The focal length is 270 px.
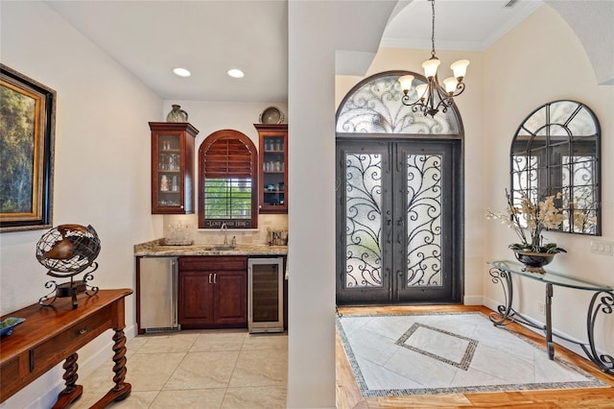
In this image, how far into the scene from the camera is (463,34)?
138 inches

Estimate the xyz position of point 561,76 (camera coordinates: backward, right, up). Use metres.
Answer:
(-2.67, 2.56, 1.29)

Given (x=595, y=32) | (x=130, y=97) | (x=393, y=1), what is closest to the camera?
(x=393, y=1)

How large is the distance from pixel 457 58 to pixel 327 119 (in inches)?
126

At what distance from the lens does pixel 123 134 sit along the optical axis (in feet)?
9.32

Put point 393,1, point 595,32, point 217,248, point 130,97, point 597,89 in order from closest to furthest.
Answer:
point 393,1 → point 595,32 → point 597,89 → point 130,97 → point 217,248

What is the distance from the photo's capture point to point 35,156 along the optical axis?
1828 millimetres

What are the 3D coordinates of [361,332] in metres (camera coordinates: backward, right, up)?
(-2.96, 0.60, -1.42)

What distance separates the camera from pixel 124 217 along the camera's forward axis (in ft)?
9.29

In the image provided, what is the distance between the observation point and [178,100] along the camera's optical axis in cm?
369

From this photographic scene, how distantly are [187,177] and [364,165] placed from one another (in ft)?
7.86

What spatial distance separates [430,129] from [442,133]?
0.61 ft

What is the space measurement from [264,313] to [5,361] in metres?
2.16

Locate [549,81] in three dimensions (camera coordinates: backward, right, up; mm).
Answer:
(-2799, 2548, 1297)

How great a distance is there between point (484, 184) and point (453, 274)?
1.32 meters

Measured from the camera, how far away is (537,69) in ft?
9.59

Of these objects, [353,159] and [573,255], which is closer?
[573,255]

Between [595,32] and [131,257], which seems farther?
[131,257]

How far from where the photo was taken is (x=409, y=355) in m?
2.48

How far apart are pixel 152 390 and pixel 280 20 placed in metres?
3.11

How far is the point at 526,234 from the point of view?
10.1ft

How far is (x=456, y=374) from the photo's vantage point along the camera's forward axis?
2201mm

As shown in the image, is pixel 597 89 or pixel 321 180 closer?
pixel 321 180
